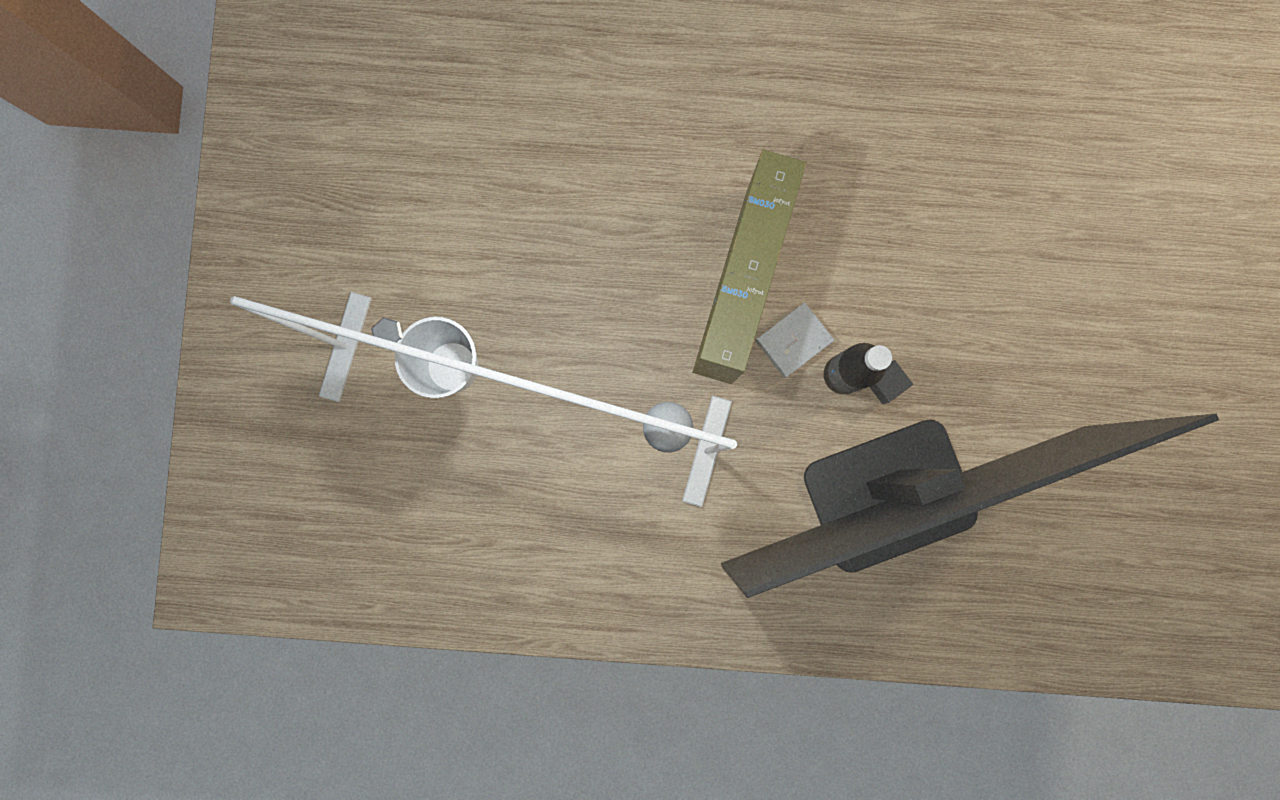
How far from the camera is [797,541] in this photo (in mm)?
1346

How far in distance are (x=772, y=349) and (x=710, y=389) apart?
0.108m

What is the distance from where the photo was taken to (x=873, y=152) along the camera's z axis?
5.080 feet

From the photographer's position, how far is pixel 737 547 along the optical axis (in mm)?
1509

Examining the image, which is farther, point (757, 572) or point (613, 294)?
point (613, 294)

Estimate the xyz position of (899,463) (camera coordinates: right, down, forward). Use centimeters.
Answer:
(37.6, 9.2, 150.7)

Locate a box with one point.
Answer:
(794,340)

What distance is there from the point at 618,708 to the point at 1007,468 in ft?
3.993

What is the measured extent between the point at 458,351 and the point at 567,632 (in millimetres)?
489

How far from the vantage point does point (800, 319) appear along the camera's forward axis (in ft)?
4.934

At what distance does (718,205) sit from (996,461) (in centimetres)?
53.9

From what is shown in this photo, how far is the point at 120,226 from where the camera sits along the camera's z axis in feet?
7.572

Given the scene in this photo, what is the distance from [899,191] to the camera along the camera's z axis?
1.544 meters

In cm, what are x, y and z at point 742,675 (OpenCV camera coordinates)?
(22.1, 59.4, 224.2)

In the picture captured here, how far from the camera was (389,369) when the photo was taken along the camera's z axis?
60.12 inches

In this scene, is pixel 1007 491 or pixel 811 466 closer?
pixel 1007 491

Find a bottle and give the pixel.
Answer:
[856,368]

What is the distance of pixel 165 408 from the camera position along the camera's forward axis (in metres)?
2.281

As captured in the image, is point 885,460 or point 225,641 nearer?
point 885,460
